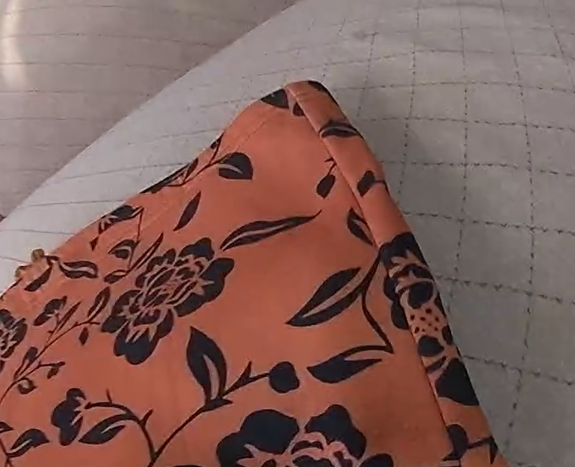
Q: Which is nearer to us in this shot, the spot at pixel (510, 435) or the spot at pixel (30, 283)? Answer in JSON.
A: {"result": "spot at pixel (510, 435)"}
Q: What is the distance between the camera and the spot at pixel (244, 428)? Give it in centimetres. Answer in JSON.
A: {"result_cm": 14.7}
Q: Would you say the spot at pixel (101, 207) is behind the spot at pixel (480, 281), depth-wise, from the camera's view? Answer in JSON.
A: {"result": true}
Q: Measure how far the spot at pixel (244, 428) and the spot at pixel (530, 135) are from each other. Give it in centimetres. Answer in JSON.
A: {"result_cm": 20.0}
Q: Is the spot at pixel (530, 135) less than 32 cm away from where the picture was taken? Answer in JSON.
A: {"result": true}
Q: The spot at pixel (30, 283) and the spot at pixel (510, 435): distance? Give it in centimetres. Answer in JSON.
A: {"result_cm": 30.6}
Q: At what distance from the camera does the spot at pixel (284, 44) appear? Give it in centimetres. Answer in JSON.
A: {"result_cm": 38.5}
